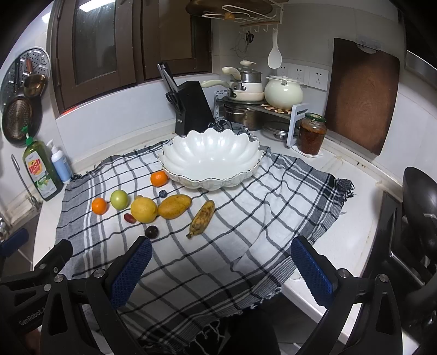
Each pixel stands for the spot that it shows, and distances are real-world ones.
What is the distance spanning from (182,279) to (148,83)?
2.349ft

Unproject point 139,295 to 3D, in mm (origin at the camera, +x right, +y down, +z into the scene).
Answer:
(-137, 183, 220)

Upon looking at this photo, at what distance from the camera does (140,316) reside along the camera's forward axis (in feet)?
0.629

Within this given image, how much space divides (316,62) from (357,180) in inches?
19.31

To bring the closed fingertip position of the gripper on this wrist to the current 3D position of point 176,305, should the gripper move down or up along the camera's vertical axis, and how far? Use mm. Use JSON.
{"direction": "down", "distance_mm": 153}

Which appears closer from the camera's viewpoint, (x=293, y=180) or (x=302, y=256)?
(x=302, y=256)

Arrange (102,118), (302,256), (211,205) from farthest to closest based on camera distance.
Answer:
(102,118)
(211,205)
(302,256)

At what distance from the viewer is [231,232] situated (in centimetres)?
32.4

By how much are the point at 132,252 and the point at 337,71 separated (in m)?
0.736

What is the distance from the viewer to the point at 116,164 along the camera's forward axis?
0.529 m

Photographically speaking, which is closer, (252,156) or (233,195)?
(233,195)

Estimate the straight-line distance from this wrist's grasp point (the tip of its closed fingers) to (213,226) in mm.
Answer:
212

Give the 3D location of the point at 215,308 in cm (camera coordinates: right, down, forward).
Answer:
(-1.0, 20.5, 23.4)

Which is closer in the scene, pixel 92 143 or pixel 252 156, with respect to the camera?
pixel 252 156

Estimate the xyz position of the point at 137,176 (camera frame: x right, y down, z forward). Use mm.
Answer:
(-258, -37, 479)

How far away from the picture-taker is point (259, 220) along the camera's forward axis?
1.129 ft

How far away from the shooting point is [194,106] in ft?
2.014

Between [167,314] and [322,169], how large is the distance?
1.916 feet

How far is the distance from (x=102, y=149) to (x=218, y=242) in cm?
60.7

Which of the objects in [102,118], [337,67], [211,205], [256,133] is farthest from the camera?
[256,133]

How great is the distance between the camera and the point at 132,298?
0.701ft

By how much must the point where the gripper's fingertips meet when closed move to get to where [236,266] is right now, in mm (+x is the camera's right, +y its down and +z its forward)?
(27, 104, 148)

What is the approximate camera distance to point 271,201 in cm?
38.1

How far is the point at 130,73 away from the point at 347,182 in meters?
0.865

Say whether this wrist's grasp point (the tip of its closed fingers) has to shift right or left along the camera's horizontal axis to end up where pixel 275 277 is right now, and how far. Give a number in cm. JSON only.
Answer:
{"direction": "right", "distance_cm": 9.3}

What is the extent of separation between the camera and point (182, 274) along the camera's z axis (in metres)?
0.257

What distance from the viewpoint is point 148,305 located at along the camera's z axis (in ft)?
0.686
